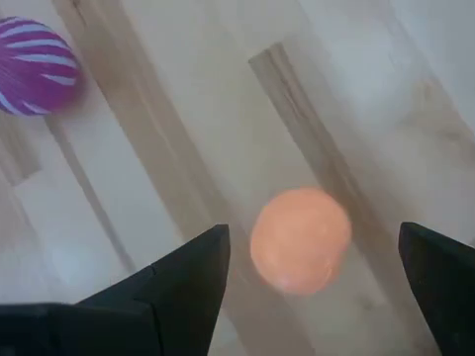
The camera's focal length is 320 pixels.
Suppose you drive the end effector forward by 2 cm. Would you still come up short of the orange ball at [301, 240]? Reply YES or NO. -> YES
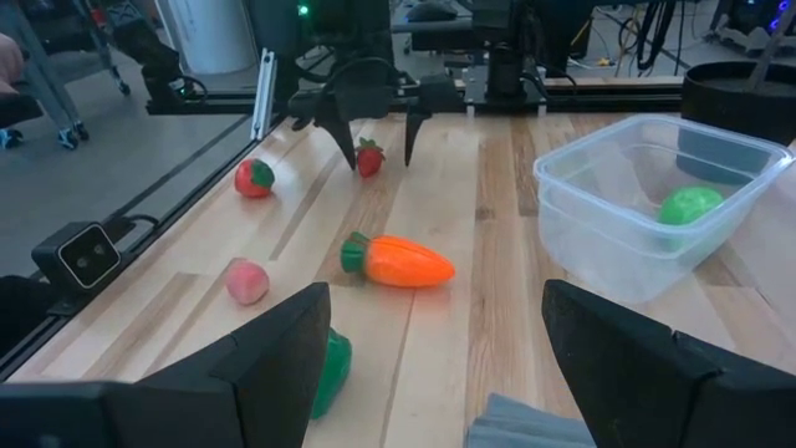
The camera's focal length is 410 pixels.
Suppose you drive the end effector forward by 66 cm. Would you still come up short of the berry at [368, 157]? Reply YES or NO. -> NO
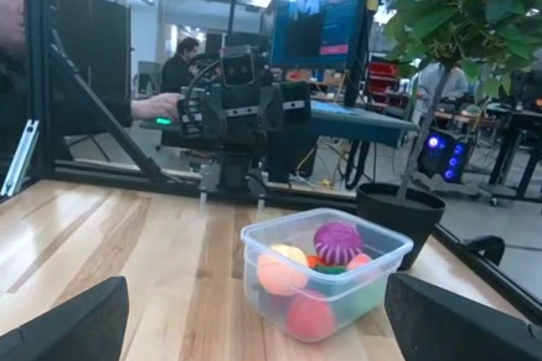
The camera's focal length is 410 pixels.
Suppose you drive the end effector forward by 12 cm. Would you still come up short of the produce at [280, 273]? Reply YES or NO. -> YES
